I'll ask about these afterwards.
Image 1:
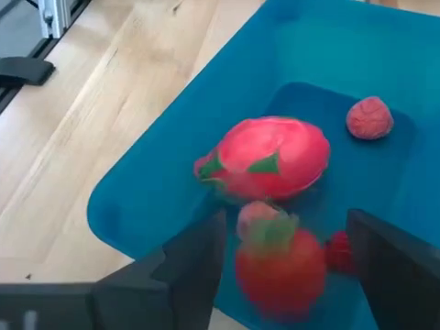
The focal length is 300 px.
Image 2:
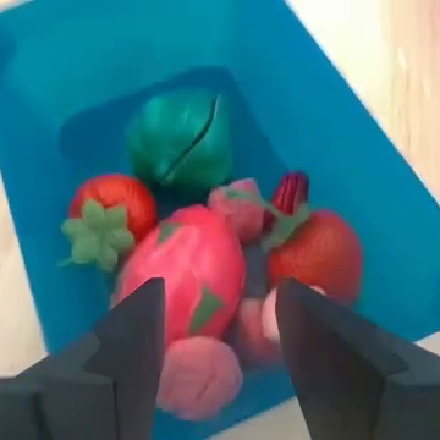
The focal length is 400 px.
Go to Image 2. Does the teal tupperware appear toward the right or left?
Left
